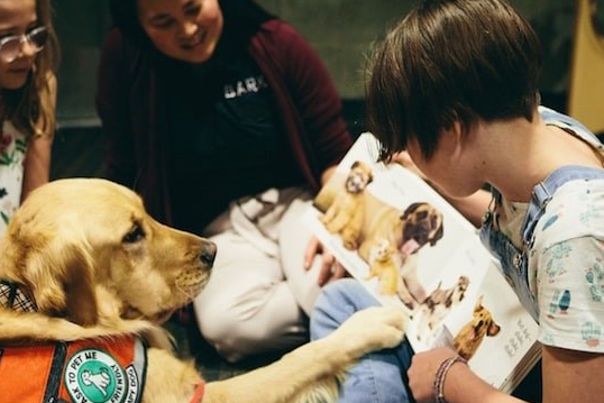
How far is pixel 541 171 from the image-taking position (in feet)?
3.40

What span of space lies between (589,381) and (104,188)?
888 mm

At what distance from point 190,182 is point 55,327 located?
890 millimetres

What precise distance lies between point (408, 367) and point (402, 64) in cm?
73

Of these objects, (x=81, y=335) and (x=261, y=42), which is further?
(x=261, y=42)

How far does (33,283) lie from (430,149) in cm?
68

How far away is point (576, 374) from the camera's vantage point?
950 mm

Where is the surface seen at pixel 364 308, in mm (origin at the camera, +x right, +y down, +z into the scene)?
(141, 241, 1637)

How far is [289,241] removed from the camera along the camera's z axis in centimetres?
198

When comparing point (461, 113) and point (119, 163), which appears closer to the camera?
point (461, 113)

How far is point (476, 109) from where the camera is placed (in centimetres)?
101

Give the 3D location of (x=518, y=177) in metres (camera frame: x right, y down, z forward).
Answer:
(0.31, -0.03, 1.05)

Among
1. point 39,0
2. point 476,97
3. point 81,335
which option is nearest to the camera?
point 476,97

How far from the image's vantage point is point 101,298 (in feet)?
4.30

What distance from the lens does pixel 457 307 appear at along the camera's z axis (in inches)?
55.4

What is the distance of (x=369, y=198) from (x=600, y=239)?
815 millimetres

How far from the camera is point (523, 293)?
1201mm

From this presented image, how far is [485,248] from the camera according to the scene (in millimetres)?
1388

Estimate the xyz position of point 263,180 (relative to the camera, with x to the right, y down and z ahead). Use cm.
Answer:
(-11, -6, 207)

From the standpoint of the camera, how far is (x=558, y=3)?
4.05 m

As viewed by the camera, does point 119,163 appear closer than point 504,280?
No

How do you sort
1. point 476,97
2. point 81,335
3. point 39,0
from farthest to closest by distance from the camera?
point 39,0
point 81,335
point 476,97

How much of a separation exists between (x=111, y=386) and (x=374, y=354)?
1.87ft
